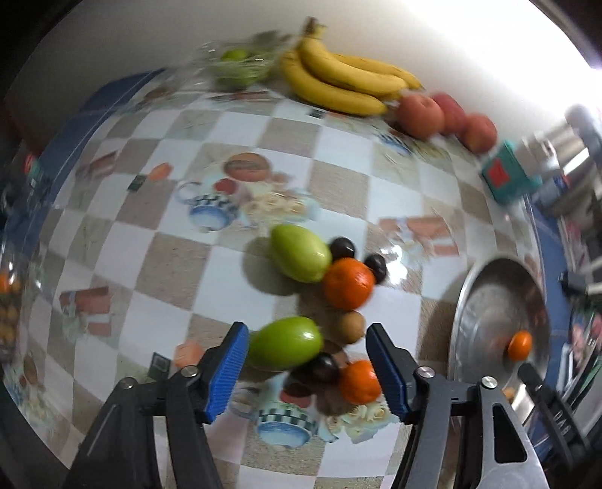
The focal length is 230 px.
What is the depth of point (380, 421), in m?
0.160
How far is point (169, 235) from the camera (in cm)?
19.1
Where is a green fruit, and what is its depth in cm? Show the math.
Position in the image: (300, 253)
Endpoints: (270, 237), (326, 269)
Apparent span = sqrt((326 - 270)^2 + (269 - 237)^2) = 64 px
Real span: about 4.9 cm
Depth = focal length * real span / apparent span = 230 * 4.9 / 64 = 17.6 cm
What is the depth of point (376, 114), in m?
0.285
